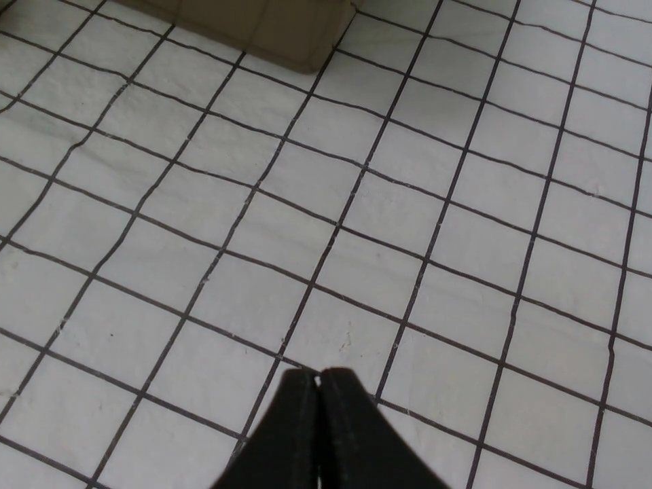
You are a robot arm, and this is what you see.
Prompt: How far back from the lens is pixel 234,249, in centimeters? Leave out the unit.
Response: 30.5

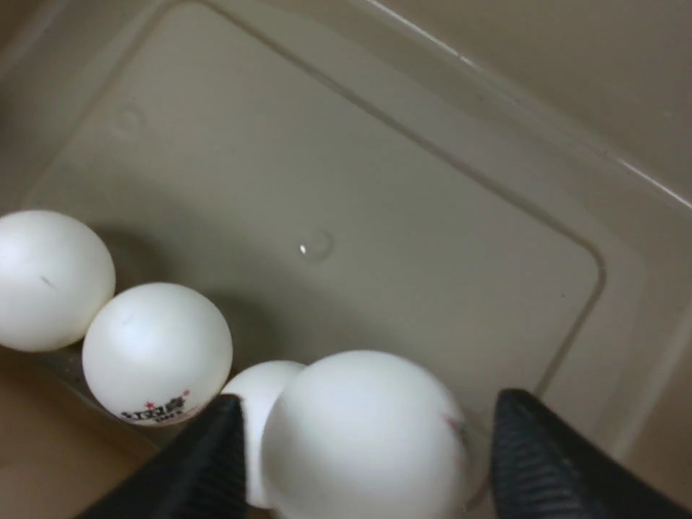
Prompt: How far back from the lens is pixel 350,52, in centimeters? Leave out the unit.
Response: 22.4

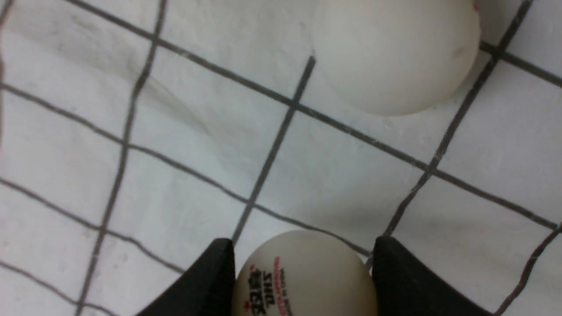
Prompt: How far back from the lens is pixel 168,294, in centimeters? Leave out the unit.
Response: 8.5

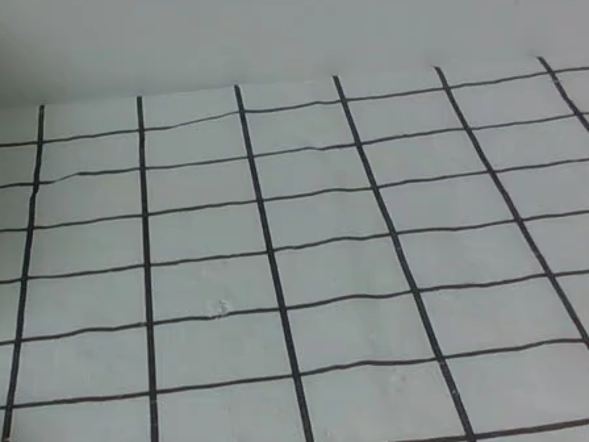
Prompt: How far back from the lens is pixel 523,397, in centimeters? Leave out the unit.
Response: 37.9

